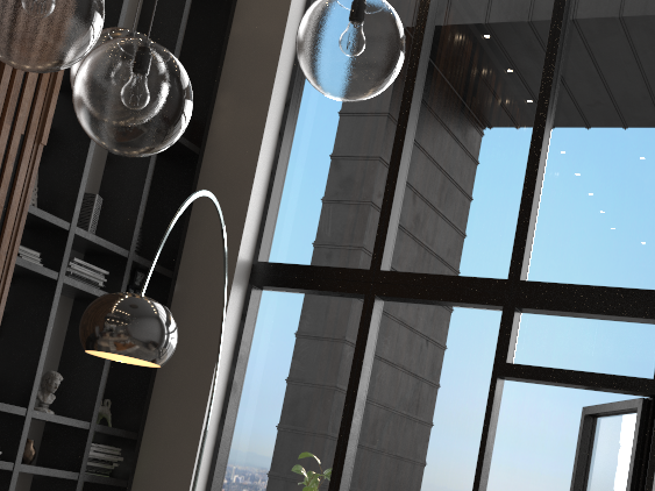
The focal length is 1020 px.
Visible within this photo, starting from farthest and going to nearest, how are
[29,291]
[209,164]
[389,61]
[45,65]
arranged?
[209,164] → [29,291] → [389,61] → [45,65]

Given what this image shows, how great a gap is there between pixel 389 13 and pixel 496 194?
3.83 m

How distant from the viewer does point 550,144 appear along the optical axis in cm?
585

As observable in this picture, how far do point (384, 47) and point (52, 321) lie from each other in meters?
3.81

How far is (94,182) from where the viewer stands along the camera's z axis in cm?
626

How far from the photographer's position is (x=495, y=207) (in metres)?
5.89

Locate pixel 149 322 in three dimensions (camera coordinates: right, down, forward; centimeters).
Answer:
(-57, 25, 326)

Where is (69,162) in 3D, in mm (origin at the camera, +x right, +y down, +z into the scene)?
(-1426, -451, 5754)

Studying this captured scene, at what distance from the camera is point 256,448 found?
20.1ft

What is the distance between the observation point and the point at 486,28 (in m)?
6.27

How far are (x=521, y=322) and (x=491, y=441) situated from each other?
0.68m

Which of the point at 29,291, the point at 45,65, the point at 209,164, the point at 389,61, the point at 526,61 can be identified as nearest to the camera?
the point at 45,65

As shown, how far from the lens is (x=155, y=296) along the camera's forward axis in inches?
253

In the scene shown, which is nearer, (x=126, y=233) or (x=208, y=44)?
(x=126, y=233)

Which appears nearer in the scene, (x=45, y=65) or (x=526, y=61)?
(x=45, y=65)

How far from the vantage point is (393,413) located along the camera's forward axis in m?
5.78

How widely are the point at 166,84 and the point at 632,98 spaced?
421 cm

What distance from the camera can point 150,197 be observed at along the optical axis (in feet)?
21.9

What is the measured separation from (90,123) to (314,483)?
4170 mm

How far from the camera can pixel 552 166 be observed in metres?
5.80

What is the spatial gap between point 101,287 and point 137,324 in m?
2.91

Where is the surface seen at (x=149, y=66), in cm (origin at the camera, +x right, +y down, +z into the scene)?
(-34, -34, 203)

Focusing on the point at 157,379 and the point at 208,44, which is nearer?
the point at 157,379
